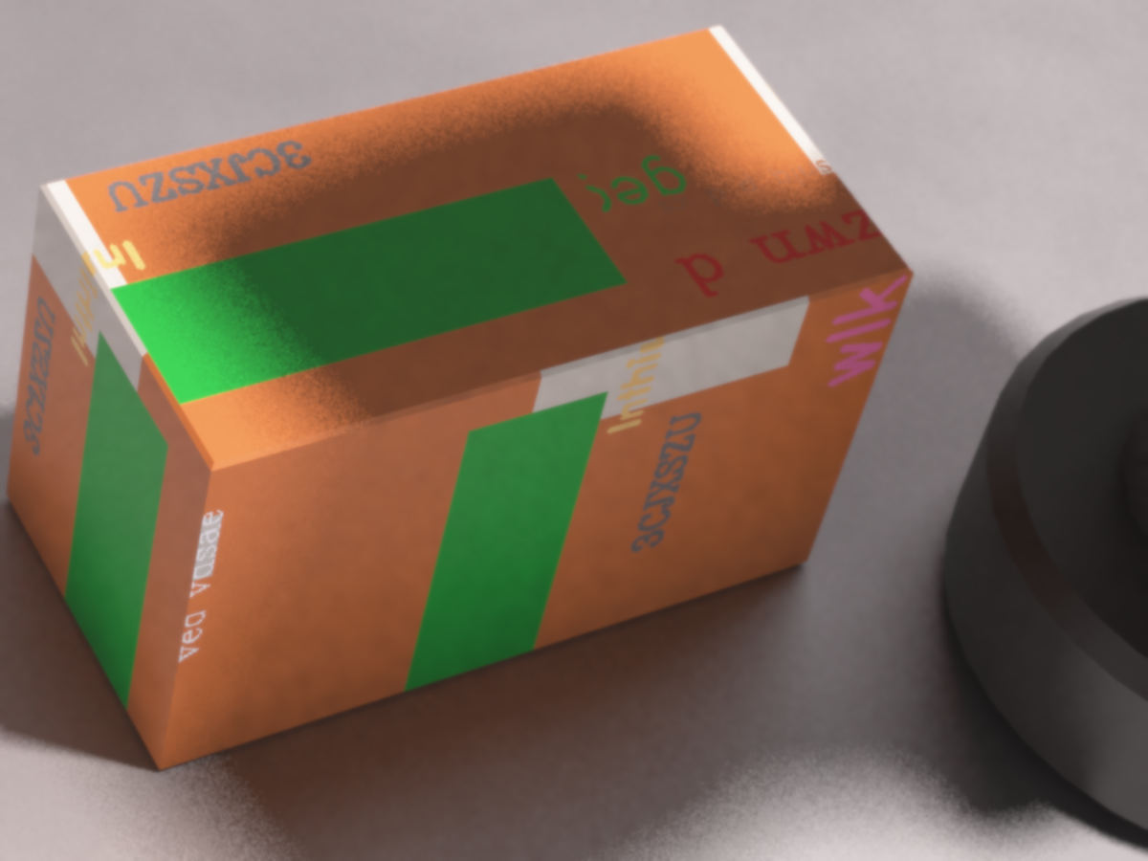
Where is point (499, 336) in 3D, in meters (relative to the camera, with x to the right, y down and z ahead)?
(-0.011, -0.014, 0.525)

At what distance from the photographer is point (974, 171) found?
68.4cm

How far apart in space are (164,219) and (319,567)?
0.058 m

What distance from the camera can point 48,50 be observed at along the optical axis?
0.657 meters

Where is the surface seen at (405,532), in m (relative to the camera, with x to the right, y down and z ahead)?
(-0.026, 0.016, 0.535)

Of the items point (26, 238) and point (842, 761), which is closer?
point (842, 761)

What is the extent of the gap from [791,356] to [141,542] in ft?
0.350

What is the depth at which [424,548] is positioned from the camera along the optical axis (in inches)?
21.29

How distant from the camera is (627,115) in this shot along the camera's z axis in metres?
0.564

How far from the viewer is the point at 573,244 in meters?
0.542

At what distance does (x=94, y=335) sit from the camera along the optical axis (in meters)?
0.525

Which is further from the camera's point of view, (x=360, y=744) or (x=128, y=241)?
(x=360, y=744)

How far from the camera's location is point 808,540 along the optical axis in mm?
600

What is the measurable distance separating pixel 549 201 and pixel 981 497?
3.74 inches

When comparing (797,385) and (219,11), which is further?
(219,11)

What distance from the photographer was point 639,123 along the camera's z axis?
56.4 cm

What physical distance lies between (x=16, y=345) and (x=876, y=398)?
6.11 inches

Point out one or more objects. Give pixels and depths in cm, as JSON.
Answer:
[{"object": "box", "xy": [438, 383], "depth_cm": 51.7}]
